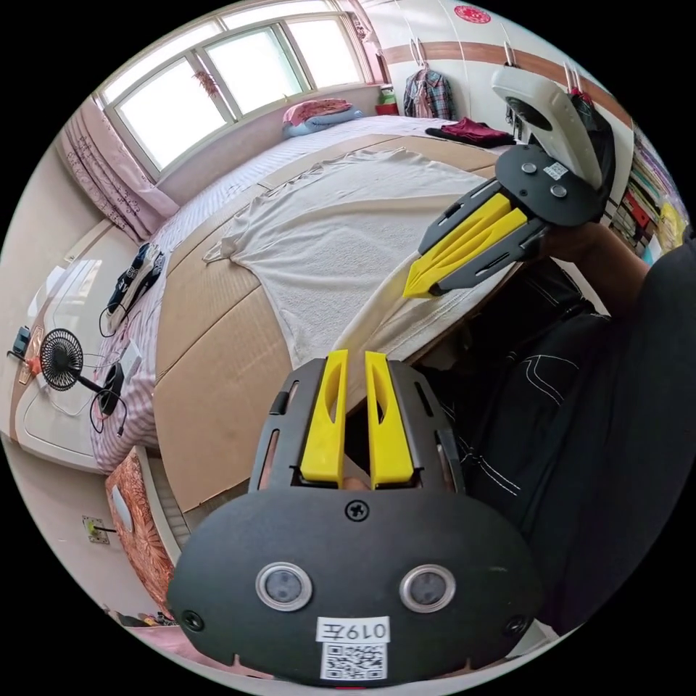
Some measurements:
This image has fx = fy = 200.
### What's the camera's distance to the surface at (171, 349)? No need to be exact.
0.39m.

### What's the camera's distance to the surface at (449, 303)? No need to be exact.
0.26m.

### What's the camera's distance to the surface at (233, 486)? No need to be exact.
0.23m.

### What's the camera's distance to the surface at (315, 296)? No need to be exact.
0.31m.

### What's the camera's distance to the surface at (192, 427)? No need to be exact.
0.29m.

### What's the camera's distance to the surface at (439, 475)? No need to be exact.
0.06m.

